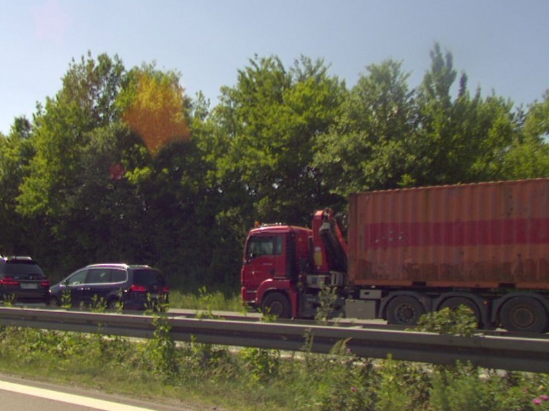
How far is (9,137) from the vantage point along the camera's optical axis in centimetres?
5007

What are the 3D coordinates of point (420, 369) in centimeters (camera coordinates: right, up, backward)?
(163, -183, -764)

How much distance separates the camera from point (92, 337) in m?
10.1

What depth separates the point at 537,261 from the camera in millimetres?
16485

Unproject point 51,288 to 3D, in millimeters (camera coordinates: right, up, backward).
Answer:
(-5522, -1987, -15191)

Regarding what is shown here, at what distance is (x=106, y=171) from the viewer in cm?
3801

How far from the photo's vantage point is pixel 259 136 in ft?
117

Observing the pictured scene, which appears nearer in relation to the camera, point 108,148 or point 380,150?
point 380,150

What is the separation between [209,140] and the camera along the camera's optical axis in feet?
125

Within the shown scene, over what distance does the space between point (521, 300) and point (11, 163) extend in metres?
39.4

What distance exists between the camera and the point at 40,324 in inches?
380

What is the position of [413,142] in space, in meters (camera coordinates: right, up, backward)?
(6.49, 2.89, -33.24)

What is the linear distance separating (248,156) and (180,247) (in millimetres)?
7258

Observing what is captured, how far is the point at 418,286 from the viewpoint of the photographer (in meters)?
18.1

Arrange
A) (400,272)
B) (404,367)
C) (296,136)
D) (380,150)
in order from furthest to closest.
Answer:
(296,136)
(380,150)
(400,272)
(404,367)

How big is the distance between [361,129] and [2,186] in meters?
26.4

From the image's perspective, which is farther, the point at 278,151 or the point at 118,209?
the point at 118,209

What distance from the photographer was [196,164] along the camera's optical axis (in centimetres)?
3718

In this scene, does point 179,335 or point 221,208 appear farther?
point 221,208

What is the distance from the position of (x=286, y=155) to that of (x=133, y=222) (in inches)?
395

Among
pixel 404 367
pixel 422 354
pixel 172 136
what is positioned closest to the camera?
pixel 422 354

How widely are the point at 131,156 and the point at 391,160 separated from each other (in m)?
17.2

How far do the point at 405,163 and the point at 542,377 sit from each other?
22.8 metres
